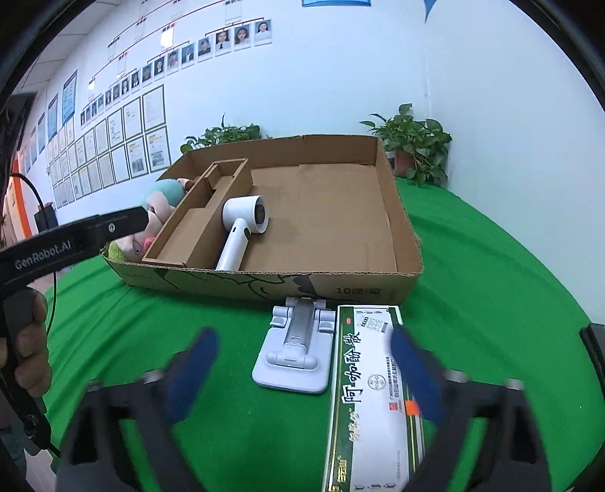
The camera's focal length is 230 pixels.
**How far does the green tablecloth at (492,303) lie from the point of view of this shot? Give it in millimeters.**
About 239 millimeters.

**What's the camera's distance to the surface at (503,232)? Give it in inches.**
It's 18.0 inches away.

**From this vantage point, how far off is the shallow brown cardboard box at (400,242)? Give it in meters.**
Approximately 0.279 meters.

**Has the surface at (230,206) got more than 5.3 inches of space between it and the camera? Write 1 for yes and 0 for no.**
1

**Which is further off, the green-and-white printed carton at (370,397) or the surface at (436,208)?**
The surface at (436,208) is further.

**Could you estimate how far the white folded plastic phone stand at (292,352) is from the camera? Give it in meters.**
0.188 meters from the camera.

